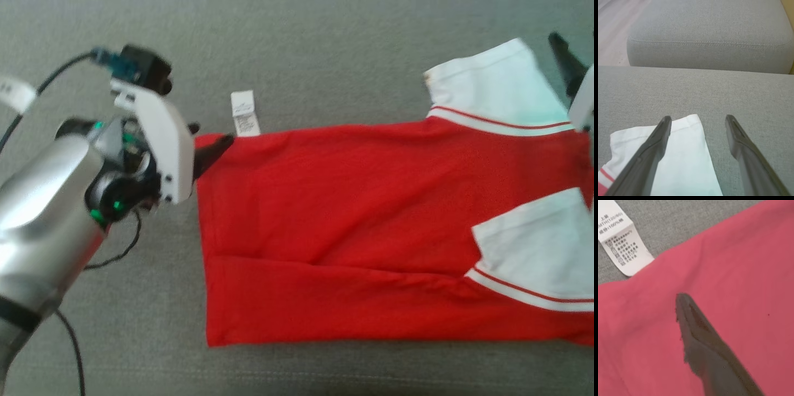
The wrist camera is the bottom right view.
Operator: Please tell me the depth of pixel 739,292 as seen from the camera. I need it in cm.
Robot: The camera is 18.7 cm from pixel 739,292.
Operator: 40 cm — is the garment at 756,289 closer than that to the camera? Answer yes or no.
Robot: Yes
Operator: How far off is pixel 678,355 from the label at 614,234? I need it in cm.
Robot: Somewhere around 8.9 cm.
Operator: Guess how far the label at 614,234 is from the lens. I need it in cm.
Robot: Roughly 14.6 cm.
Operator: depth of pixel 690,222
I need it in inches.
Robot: Around 7.1 in.
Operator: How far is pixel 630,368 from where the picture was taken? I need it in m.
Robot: I'd say 0.146 m.
